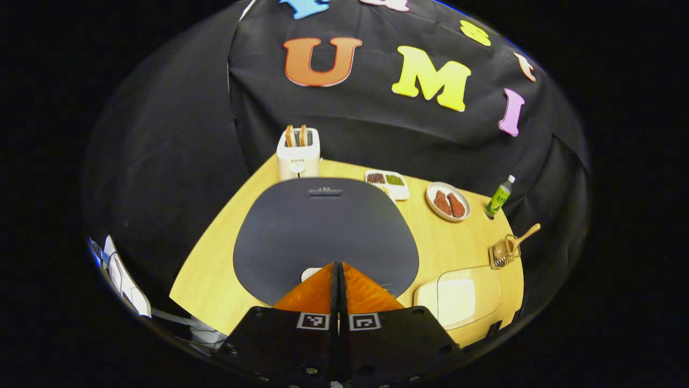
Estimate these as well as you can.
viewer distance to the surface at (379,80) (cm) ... 49.2
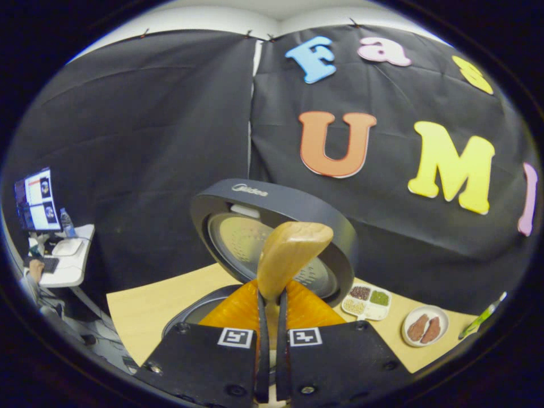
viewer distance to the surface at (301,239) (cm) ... 9.1
